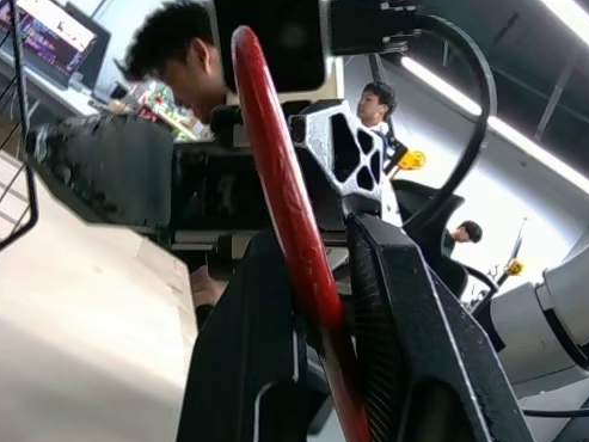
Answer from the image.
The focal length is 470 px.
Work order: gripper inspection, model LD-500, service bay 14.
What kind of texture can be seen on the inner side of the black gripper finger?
It has a pattern of fine ridges.
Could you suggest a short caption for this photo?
A robot gripper at work in a bright lab, with people in the background.
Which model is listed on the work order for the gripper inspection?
The work order lists model LD-500.
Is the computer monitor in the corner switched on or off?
Switched on.
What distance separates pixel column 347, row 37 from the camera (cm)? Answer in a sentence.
The picture puts pixel column 347, row 37 at a depth of 15.8 centimetres.
